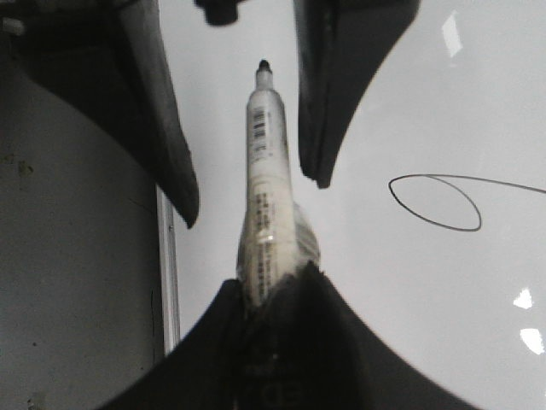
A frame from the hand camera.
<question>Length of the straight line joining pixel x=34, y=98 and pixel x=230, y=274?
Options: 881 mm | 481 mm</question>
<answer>881 mm</answer>
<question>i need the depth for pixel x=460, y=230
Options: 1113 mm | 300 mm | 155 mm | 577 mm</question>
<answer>300 mm</answer>
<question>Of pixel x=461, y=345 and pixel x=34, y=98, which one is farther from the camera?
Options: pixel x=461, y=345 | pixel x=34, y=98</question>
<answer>pixel x=34, y=98</answer>
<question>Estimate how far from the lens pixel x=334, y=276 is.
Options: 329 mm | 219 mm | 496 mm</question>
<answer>329 mm</answer>
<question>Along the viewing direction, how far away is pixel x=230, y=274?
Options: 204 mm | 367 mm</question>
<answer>367 mm</answer>
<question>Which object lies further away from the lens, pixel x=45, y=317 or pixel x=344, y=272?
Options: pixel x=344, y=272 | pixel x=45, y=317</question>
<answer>pixel x=45, y=317</answer>
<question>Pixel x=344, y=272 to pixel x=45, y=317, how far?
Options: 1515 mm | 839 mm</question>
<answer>839 mm</answer>
